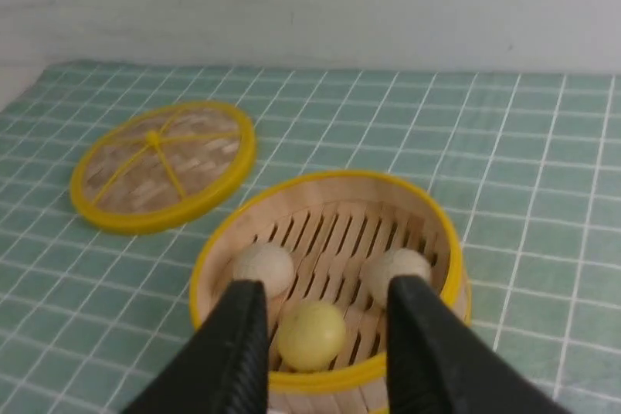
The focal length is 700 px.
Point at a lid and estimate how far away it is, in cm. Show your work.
Location: (167, 165)
Endpoints: (72, 200), (253, 137)
Span in pixels = √((253 - 72)² + (200 - 137)²) = 192 px
Actual span ≈ 22.0 cm
Distance from the camera = focal length · actual span / span in pixels = 700 · 22.0 / 192 = 80.2 cm
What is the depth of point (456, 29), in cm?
80.1
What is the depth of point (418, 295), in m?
0.106
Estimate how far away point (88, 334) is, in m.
0.657
